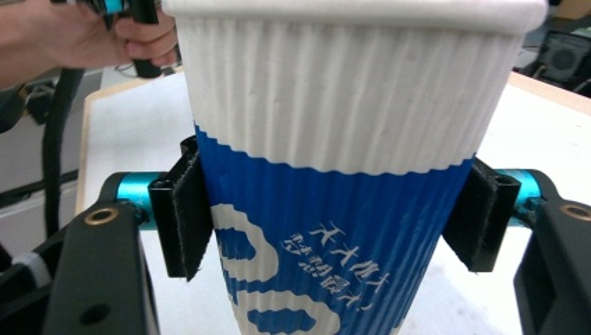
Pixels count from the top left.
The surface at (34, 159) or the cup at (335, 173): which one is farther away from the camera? the surface at (34, 159)
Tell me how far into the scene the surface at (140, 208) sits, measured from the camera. about 81 mm
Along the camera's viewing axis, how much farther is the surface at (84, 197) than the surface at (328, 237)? about 243 mm
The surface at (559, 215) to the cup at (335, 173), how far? about 52 mm
